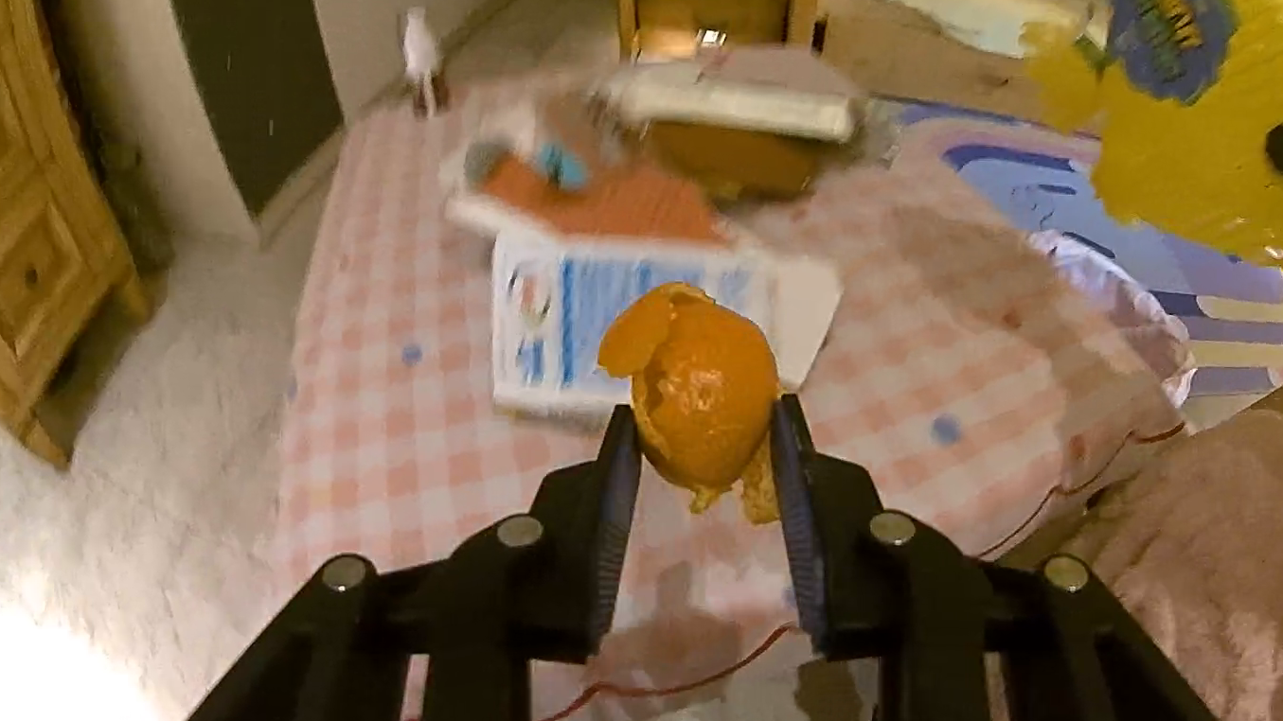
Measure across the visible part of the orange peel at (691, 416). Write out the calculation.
Actual span ≈ 3.1 cm
Endpoints: (642, 442), (777, 372)
Apparent span = √((777 − 642)² + (442 − 372)²) = 152 px
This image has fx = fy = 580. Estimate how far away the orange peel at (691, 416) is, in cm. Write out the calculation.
Depth = focal length × actual span ÷ apparent span = 580 × 3.1 ÷ 152 = 11.8 cm
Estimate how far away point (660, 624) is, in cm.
17.7
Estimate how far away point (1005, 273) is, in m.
0.316
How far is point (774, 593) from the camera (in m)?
0.187
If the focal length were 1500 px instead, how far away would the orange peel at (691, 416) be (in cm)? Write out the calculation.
Depth = focal length × actual span ÷ apparent span = 1500 × 3.1 ÷ 152 = 30.6 cm
